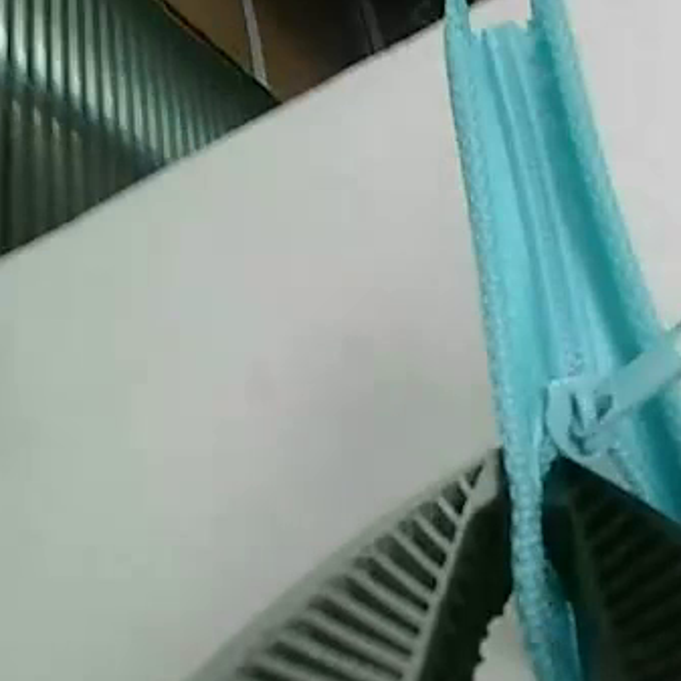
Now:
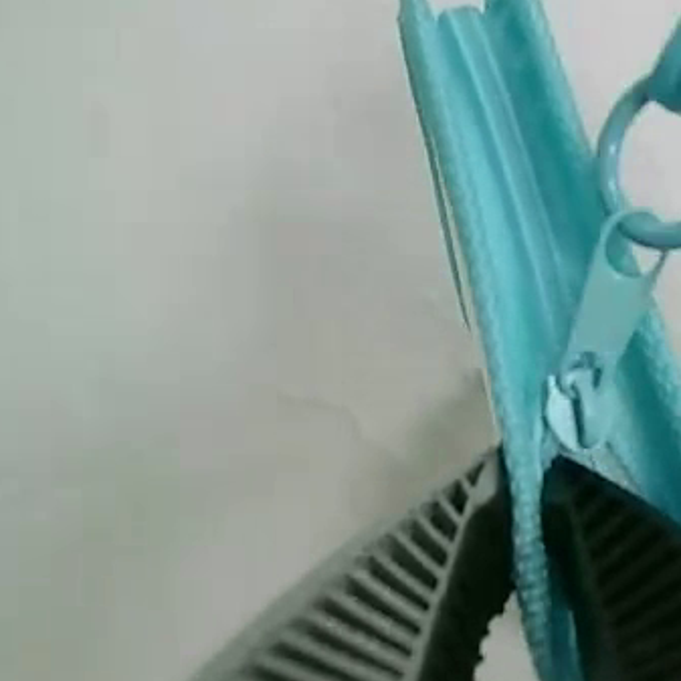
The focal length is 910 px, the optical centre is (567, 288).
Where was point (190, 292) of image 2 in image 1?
[349, 521]
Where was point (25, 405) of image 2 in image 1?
[218, 644]
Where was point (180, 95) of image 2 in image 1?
[325, 348]
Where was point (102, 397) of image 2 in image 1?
hidden
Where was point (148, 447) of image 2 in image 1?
hidden
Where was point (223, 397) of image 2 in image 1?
hidden
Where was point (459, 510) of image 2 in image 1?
on the gripper
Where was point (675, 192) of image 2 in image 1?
out of view
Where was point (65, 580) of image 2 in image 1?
out of view
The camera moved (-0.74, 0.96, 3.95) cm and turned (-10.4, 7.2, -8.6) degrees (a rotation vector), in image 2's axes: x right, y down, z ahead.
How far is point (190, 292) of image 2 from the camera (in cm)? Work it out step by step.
Same point in image 1: (349, 521)
Lens distortion: small
Without the rotation = (349, 521) rotated by (10.4, -7.2, 8.6) degrees = (210, 313)
Parallax in y = 313 - 292 = 21 px
Pixels from centre = 313 - 288 = 25 px
Depth = (focal length × move down - pixels from centre × move ahead) / parallax = (910 × 0.96 - 25 × 3.95) / 21 = (873.6 - 98.75) / 21 = 774.85 / 21 = 36.9 cm
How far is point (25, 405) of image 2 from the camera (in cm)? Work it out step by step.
Same point in image 1: (218, 644)
Lens distortion: small
Without the rotation = (218, 644) rotated by (10.4, -7.2, 8.6) degrees = (62, 416)
Parallax in x = 62 - 25 = 37 px
Pixels from centre = 62 - 567 = -505 px
Depth = (focal length × move right - pixels from centre × move ahead) / parallax = (910 × (-0.74) - (-505) × 3.95) / 37 = (-673.4 - (-1994.75)) / 37 = 1321.35 / 37 = 35.7 cm
